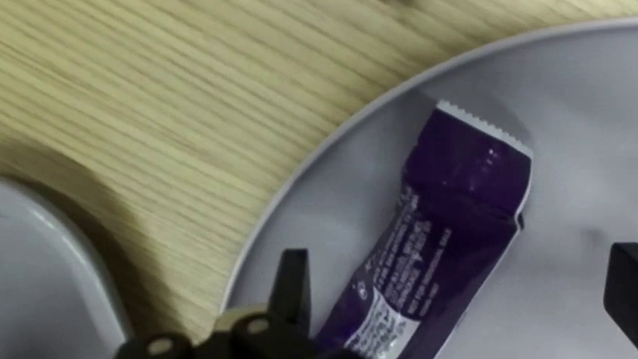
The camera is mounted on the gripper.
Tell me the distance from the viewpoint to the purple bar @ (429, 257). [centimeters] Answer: 15.0 cm
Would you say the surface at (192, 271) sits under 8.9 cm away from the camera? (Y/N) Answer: N
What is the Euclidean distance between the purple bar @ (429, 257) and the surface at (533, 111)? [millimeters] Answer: 56 mm
